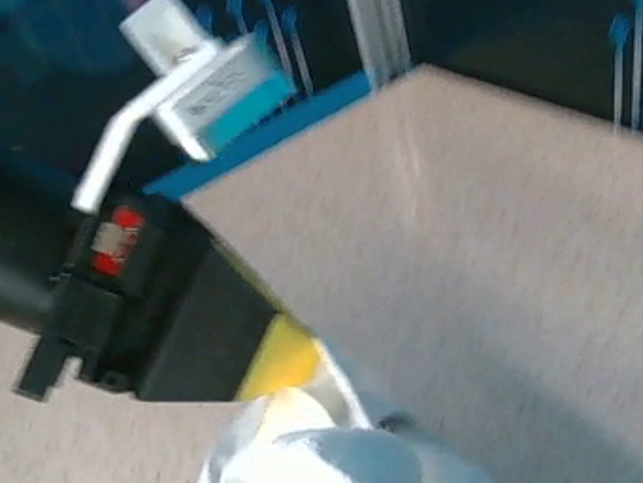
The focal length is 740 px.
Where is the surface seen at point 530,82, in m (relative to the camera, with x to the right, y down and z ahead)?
(0.200, -0.152, 0.717)

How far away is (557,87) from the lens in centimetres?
69.0

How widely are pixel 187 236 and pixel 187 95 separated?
45mm

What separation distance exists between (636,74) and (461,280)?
0.773 feet

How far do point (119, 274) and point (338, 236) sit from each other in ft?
1.33

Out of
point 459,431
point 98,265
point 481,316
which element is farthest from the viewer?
point 481,316

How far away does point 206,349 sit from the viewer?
0.819 ft

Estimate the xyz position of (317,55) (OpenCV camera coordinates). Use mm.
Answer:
(-5, -211, 856)

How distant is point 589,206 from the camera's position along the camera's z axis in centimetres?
56.5

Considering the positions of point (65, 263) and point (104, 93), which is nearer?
point (65, 263)

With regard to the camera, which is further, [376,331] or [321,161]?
[321,161]

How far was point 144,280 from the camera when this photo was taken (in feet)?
0.73

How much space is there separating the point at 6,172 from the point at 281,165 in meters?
0.51

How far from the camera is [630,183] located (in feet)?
1.89

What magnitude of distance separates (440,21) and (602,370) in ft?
1.55

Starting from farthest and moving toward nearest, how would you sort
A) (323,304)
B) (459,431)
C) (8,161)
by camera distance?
(323,304)
(459,431)
(8,161)

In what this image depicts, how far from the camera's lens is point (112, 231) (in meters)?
0.22

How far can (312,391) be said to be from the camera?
0.27 meters

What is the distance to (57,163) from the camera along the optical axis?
743mm

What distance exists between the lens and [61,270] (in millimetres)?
234

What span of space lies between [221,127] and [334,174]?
467mm

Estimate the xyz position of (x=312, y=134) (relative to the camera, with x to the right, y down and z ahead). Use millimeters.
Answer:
(-10, -110, 780)

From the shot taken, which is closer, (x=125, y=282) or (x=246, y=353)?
(x=125, y=282)
